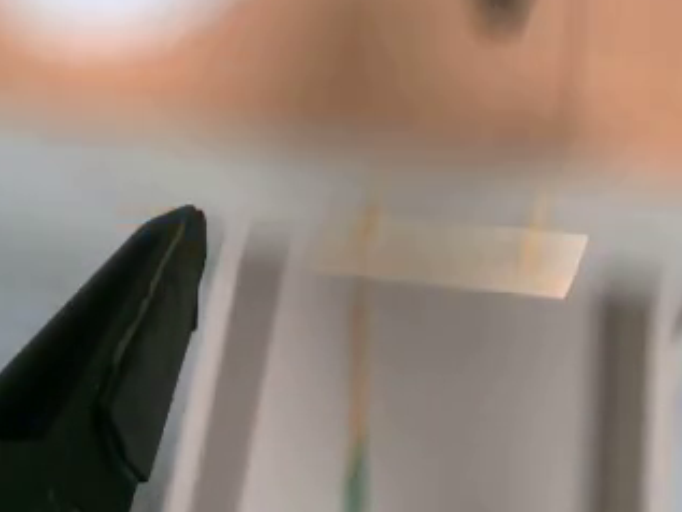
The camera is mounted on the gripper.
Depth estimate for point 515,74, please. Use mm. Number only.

291

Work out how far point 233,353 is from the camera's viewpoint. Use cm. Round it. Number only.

55

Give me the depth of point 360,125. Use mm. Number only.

290

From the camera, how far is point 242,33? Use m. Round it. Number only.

0.31

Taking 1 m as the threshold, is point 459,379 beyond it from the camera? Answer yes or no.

No

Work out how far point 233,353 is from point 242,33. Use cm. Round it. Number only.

30

